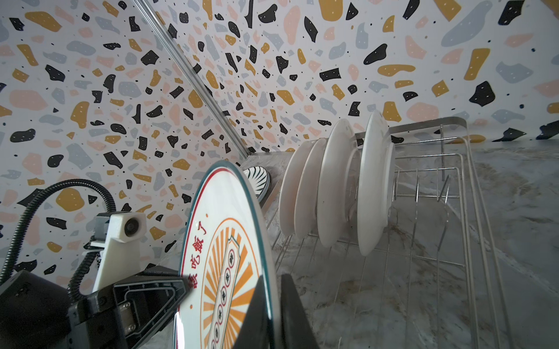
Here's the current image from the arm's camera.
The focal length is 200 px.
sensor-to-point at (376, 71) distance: 43 cm
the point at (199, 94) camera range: 81 cm
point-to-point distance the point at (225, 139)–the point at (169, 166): 26 cm
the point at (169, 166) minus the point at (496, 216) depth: 47 cm
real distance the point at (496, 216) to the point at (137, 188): 90 cm
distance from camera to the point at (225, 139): 90 cm
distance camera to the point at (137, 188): 69 cm
